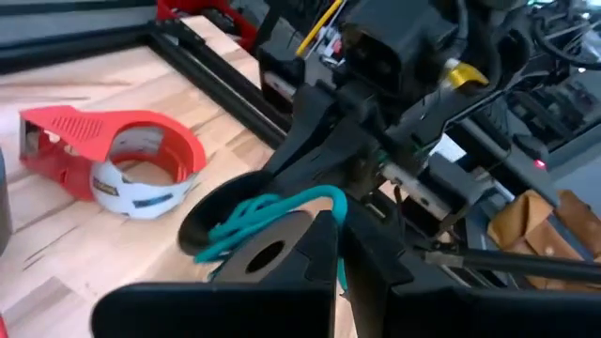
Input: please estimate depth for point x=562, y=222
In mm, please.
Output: 1249 mm, roughly.
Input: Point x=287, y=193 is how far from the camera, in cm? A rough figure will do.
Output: Looks like 18 cm.
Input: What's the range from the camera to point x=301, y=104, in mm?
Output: About 209 mm from the camera.
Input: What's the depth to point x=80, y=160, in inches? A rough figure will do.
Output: Looks like 10 in.
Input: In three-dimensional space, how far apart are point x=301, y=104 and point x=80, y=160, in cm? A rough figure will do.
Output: Around 20 cm, point to point.
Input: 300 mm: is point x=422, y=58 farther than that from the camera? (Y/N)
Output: N.
